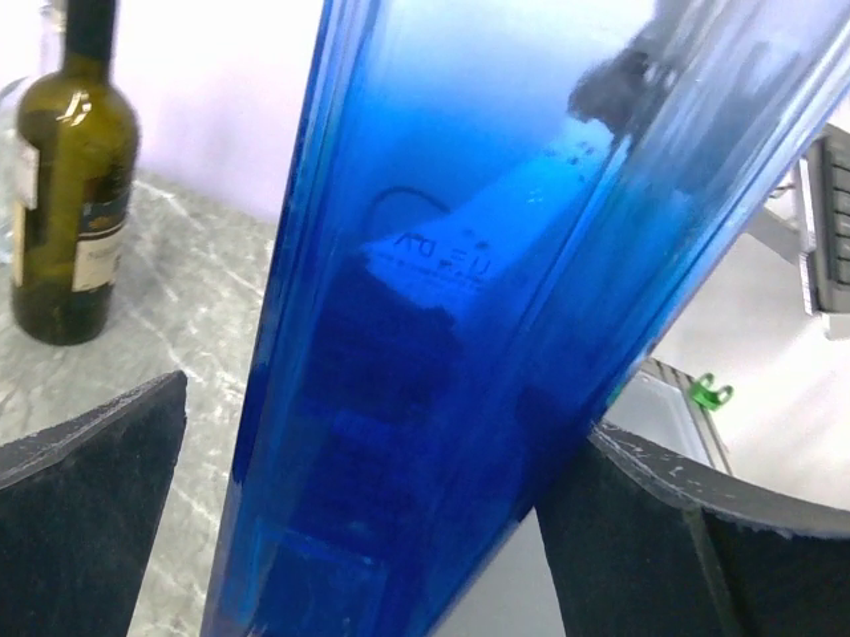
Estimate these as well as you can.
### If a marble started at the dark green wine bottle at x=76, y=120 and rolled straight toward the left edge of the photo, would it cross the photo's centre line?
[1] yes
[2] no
2

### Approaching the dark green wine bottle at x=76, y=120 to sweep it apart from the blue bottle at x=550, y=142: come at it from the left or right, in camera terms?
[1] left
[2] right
2

